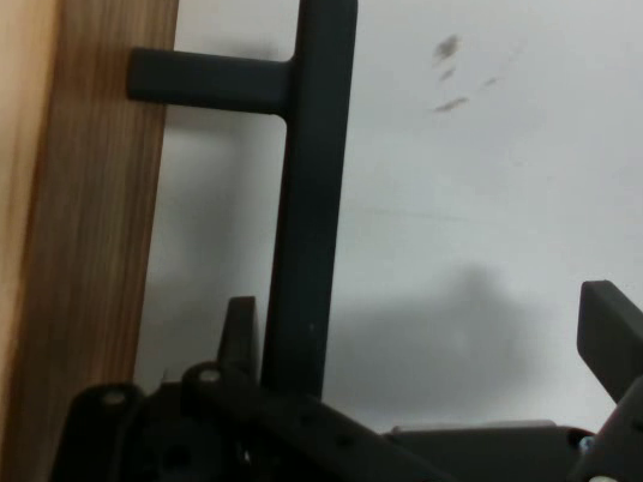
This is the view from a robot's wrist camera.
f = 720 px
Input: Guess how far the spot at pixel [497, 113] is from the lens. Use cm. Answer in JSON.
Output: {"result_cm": 24.2}
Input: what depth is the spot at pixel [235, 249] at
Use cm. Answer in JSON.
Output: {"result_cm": 23.7}
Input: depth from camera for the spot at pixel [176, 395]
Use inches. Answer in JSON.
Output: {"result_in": 5.6}
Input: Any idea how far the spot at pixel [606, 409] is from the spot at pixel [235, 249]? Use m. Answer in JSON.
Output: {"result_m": 0.128}
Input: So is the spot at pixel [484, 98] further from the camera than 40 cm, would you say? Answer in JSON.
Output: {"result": false}
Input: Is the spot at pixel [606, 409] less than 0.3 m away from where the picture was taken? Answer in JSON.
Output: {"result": true}
